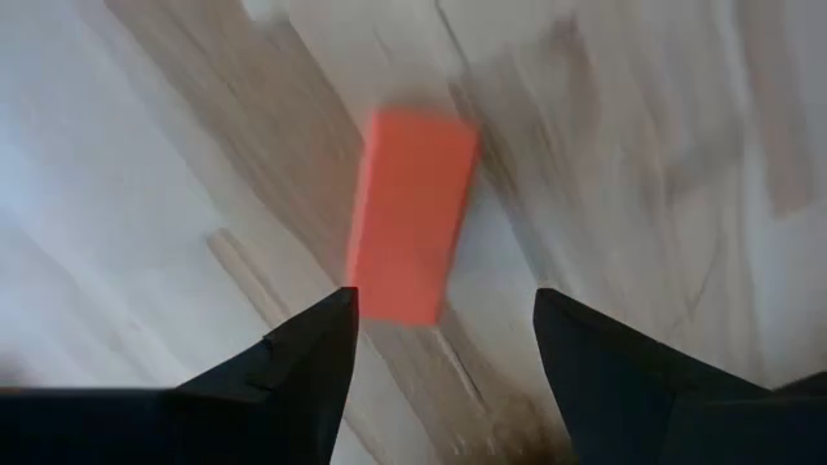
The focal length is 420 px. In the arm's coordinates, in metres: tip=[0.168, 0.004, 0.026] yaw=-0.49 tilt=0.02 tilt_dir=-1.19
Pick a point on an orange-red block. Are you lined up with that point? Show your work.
Orange-red block: at (407, 212)
Where the gripper would land: (448, 272)
Error right in the image ≈ -0.012 m
Error up in the image ≈ 0.020 m
Image right, in the arm's axes = (cos(yaw), sin(yaw)) = (cos(-0.49), sin(-0.49)) = (0.882, -0.471)
Image up, in the arm's axes = (-sin(yaw), cos(yaw)) = (0.471, 0.882)
Move = error right · image right + error up · image up = -0.012 · (0.882, -0.471) + 0.020 · (0.471, 0.882) = (-0.001, 0.023) m
New position = tip + move = (0.168, 0.004) + (-0.001, 0.023) = (0.167, 0.027) m
Length of the move = √((-0.001)² + 0.023²) = 0.023 m
Lined up (within 0.02 m)? 0.023 ≥ 0.02, so no
